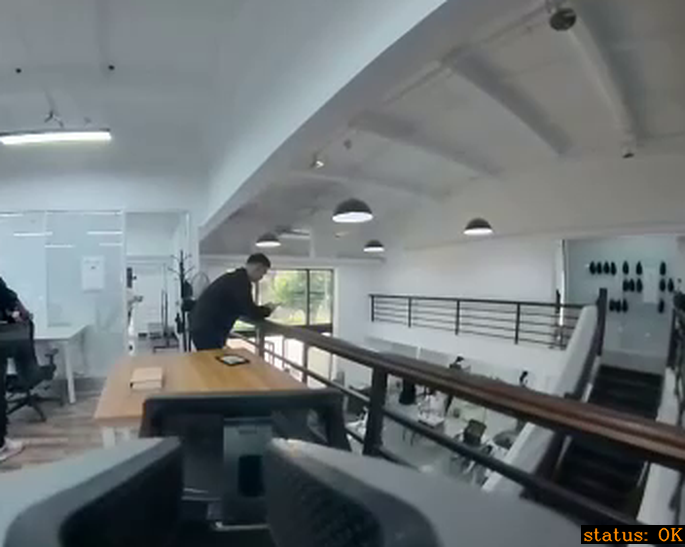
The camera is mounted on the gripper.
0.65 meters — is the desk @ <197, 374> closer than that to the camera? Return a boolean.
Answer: false
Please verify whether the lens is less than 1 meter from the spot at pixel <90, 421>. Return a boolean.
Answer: false
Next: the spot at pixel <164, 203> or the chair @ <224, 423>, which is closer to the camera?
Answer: the chair @ <224, 423>
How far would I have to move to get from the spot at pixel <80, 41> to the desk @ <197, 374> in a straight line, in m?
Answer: 3.22 meters
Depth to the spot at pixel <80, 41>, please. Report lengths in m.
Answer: 1.63 meters
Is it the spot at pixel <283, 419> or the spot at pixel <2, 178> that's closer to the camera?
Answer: the spot at pixel <283, 419>
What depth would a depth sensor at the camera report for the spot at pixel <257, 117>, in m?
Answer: 2.05 meters
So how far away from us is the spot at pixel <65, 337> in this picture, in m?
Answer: 2.01 meters
